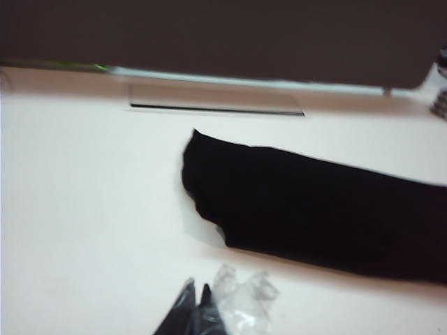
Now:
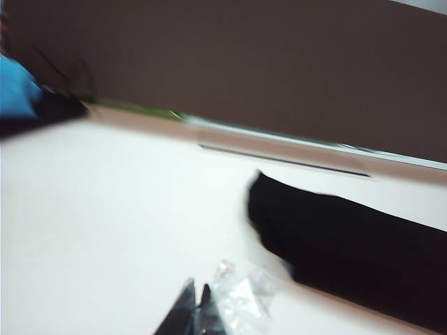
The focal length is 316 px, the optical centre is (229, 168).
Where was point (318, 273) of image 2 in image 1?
[249, 235]
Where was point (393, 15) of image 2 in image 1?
out of view
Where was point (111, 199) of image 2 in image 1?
[36, 190]
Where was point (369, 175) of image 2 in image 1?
[302, 113]
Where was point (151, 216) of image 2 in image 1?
[82, 202]
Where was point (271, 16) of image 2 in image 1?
out of view
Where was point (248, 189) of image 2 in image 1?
[182, 153]
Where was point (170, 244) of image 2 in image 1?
[106, 231]
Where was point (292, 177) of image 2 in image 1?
[227, 129]
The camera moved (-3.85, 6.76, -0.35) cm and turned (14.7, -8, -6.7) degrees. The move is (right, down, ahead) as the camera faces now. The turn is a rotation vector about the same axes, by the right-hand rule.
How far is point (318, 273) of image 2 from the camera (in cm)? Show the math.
Same point in image 1: (249, 235)
Lens distortion: small
With the camera's turn undone = (249, 235) rotated by (-14.7, 8, 6.7) degrees = (284, 334)
Parallax in y = 334 - 273 = 61 px
Pixels from centre = 334 - 168 = 166 px
Depth = (focal length · move down - pixels from centre · move ahead) / parallax = (316 · 6.76 - 166 · (-0.35)) / 61 = (2136.16 - (-58.1)) / 61 = 2194.26 / 61 = 36.0 cm
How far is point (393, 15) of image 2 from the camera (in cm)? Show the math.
Same point in image 1: out of view, so can't triangulate
Depth by eye ≈ 64.9 cm
